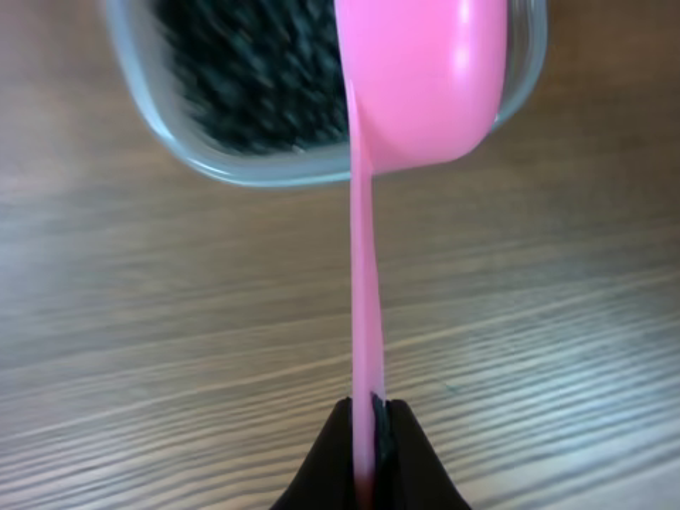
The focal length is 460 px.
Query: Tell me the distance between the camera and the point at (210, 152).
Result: 6.9 in
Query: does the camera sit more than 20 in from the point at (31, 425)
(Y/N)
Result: N
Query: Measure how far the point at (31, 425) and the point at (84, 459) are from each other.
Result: 1.3 in
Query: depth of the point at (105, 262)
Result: 9.6 in
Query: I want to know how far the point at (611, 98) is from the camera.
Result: 10.2 in
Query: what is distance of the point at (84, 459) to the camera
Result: 10.2 in
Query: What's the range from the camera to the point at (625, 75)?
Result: 10.1 in
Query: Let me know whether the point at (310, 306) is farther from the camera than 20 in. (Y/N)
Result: N
